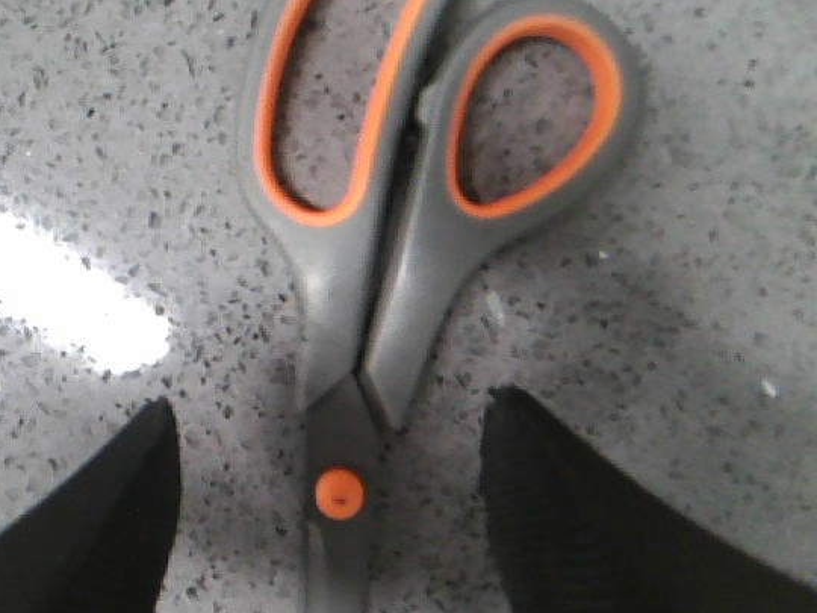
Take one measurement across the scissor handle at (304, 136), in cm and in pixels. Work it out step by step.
Actual size: about 3.1 cm
Edges: (240, 119), (392, 159)
Apparent size = sqrt((392 - 240)^2 + (159 - 119)^2) = 157 px
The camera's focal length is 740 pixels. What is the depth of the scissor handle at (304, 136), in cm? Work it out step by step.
Depth = focal length * actual size / apparent size = 740 * 3.1 / 157 = 14.6 cm
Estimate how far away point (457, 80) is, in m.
0.15
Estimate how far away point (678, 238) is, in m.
0.16
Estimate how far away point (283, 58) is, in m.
0.15
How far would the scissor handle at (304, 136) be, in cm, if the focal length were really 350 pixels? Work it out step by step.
Depth = focal length * actual size / apparent size = 350 * 3.1 / 157 = 6.9 cm
